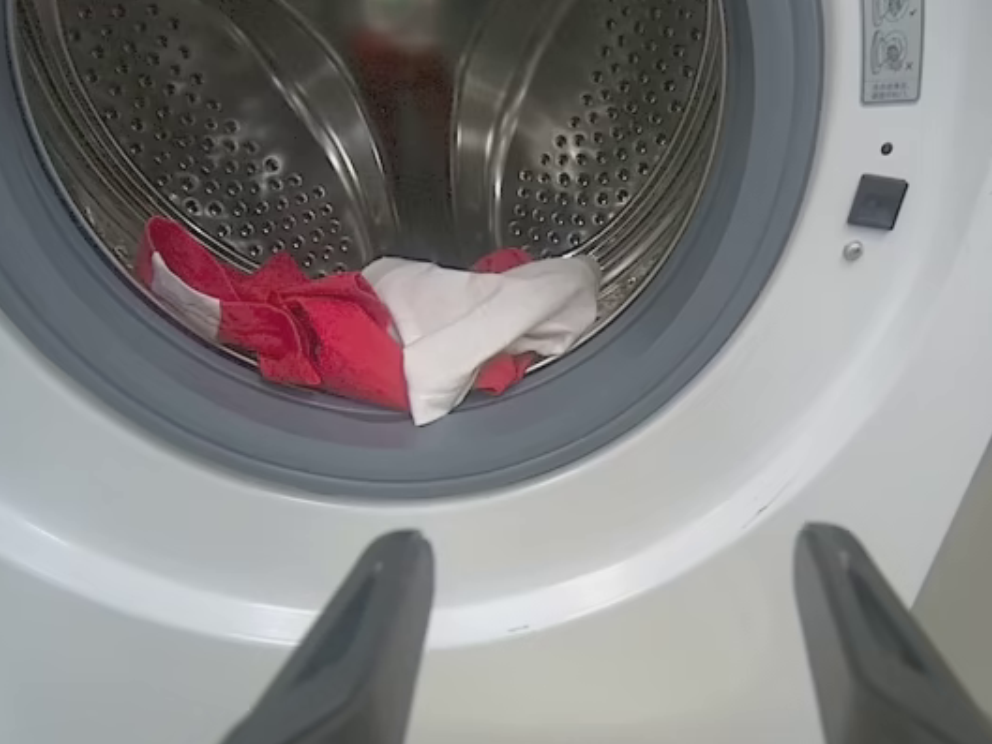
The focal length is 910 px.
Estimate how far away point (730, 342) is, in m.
0.424
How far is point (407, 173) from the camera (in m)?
0.661
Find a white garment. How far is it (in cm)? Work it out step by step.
Pixel: (471, 315)
Edges: (401, 342), (598, 275)
Apparent size = sqrt((598 - 401)**2 + (342 - 275)**2) = 208 px
Actual size ~ 11.5 cm
Distance from the camera = focal length * actual size / apparent size = 910 * 11.5 / 208 = 50.3 cm
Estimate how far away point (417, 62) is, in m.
0.630
